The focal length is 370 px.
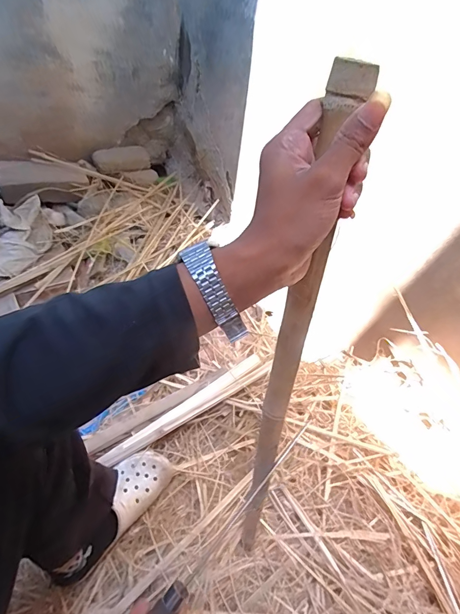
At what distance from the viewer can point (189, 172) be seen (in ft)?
5.010

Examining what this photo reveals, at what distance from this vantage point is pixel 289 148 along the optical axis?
0.251 meters

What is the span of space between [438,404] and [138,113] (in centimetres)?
135.9

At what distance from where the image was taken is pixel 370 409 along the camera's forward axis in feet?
2.913

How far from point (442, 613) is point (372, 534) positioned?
0.162 m

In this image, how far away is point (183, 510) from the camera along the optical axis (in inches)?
28.97

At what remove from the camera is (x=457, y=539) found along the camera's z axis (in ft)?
2.208

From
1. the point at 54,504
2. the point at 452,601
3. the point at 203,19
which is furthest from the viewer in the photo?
the point at 203,19

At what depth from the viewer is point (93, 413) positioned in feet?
0.923

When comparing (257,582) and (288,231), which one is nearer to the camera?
(288,231)

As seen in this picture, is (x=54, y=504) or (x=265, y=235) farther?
(x=54, y=504)

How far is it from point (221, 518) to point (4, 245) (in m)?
0.935

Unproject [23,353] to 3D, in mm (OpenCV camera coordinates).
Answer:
(-134, 30, 240)

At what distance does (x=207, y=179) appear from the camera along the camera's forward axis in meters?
1.438

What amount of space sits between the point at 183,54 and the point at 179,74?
81 millimetres

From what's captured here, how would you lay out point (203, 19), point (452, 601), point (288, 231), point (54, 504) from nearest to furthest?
point (288, 231) < point (54, 504) < point (452, 601) < point (203, 19)

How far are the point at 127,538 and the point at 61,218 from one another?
1.003m

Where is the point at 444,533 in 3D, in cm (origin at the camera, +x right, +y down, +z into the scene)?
(39.5, 41.6, 68.0)

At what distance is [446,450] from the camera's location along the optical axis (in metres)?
0.801

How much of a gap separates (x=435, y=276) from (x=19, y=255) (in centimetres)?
107.9

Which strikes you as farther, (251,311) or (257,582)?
(251,311)

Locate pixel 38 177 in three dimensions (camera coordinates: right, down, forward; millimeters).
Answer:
(-645, -435, 1245)

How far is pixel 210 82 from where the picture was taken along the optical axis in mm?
1227
